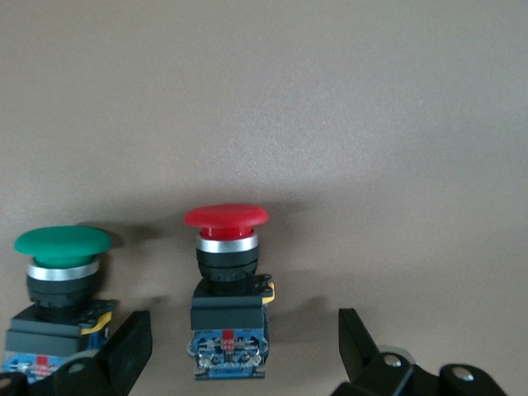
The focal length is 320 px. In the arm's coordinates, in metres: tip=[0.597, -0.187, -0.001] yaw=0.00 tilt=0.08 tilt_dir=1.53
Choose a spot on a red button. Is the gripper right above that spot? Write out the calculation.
Red button: at (226, 289)
Going straight down, the gripper lands at: (244, 315)
Error right in the image ≈ -0.008 m
Error up in the image ≈ 0.017 m
Image right, in the arm's axes = (cos(yaw), sin(yaw)) = (cos(0.00), sin(0.00)) = (1.000, 0.000)
Image up, in the arm's axes = (-sin(yaw), cos(yaw)) = (0.000, 1.000)
Move = error right × image right + error up × image up = -0.008 × (1.000, 0.000) + 0.017 × (0.000, 1.000) = (-0.008, 0.017) m
New position = tip + move = (0.597, -0.187) + (-0.008, 0.017) = (0.589, -0.170) m
Distance to move = √((-0.008)² + 0.017²) = 0.019 m
Lined up (within 0.02 m)? 0.019 < 0.02, so yes
